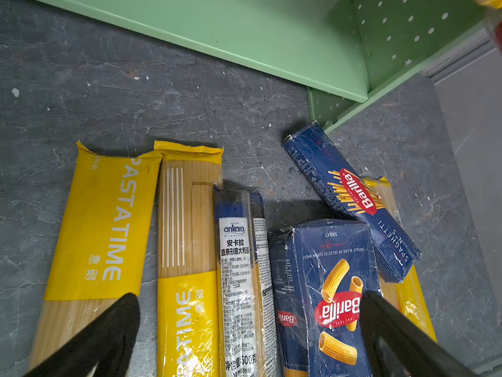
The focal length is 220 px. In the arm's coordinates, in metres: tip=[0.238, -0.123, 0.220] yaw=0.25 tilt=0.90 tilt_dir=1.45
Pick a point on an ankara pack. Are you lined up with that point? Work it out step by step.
Ankara pack: at (239, 266)
Spot straight below the gripper: (182, 283)
Gap right in the picture ≈ 0.060 m
Gap up in the picture ≈ 0.018 m
Picture right, in the arm's axes = (cos(yaw), sin(yaw)) = (cos(0.25), sin(0.25)) = (0.969, 0.247)
Picture up, in the arm's axes = (-sin(yaw), cos(yaw)) = (-0.247, 0.969)
Move = gap right · picture right + gap up · picture up = 0.060 · (0.969, 0.247) + 0.018 · (-0.247, 0.969) = (0.054, 0.032) m
Target = tip + move = (0.238, -0.123) + (0.054, 0.032) = (0.292, -0.091) m
Distance to move = √(0.054² + 0.032²) = 0.063 m
Lined up (within 0.02 m)? 0.063 ≥ 0.02, so no
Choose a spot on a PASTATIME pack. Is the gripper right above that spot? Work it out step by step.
PASTATIME pack: at (188, 231)
Spot straight below the gripper: (182, 283)
Gap right in the picture ≈ 0.001 m
Gap up in the picture ≈ 0.054 m
Picture right, in the arm's axes = (cos(yaw), sin(yaw)) = (cos(0.25), sin(0.25)) = (0.969, 0.247)
Picture up, in the arm's axes = (-sin(yaw), cos(yaw)) = (-0.247, 0.969)
Move = gap right · picture right + gap up · picture up = 0.001 · (0.969, 0.247) + 0.054 · (-0.247, 0.969) = (-0.012, 0.053) m
Target = tip + move = (0.238, -0.123) + (-0.012, 0.053) = (0.226, -0.070) m
Distance to move = √((-0.012)² + 0.053²) = 0.054 m
Lined up (within 0.02 m)? 0.054 ≥ 0.02, so no
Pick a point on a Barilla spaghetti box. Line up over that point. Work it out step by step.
Barilla spaghetti box: at (350, 199)
Spot straight below the gripper: (182, 283)
Gap right in the picture ≈ 0.244 m
Gap up in the picture ≈ 0.109 m
Picture right, in the arm's axes = (cos(yaw), sin(yaw)) = (cos(0.25), sin(0.25)) = (0.969, 0.247)
Picture up, in the arm's axes = (-sin(yaw), cos(yaw)) = (-0.247, 0.969)
Move = gap right · picture right + gap up · picture up = 0.244 · (0.969, 0.247) + 0.109 · (-0.247, 0.969) = (0.210, 0.166) m
Target = tip + move = (0.238, -0.123) + (0.210, 0.166) = (0.448, 0.043) m
Distance to move = √(0.210² + 0.166²) = 0.268 m
Lined up already (within 0.02 m)? 0.268 ≥ 0.02, so no
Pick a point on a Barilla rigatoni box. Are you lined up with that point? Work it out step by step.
Barilla rigatoni box: at (336, 301)
Spot straight below the gripper: (182, 283)
Gap right in the picture ≈ 0.185 m
Gap up in the picture ≈ -0.023 m
Picture right, in the arm's axes = (cos(yaw), sin(yaw)) = (cos(0.25), sin(0.25)) = (0.969, 0.247)
Picture up, in the arm's axes = (-sin(yaw), cos(yaw)) = (-0.247, 0.969)
Move = gap right · picture right + gap up · picture up = 0.185 · (0.969, 0.247) + (-0.023) · (-0.247, 0.969) = (0.185, 0.023) m
Target = tip + move = (0.238, -0.123) + (0.185, 0.023) = (0.423, -0.100) m
Distance to move = √(0.185² + 0.023²) = 0.186 m
Lined up (within 0.02 m)? 0.186 ≥ 0.02, so no
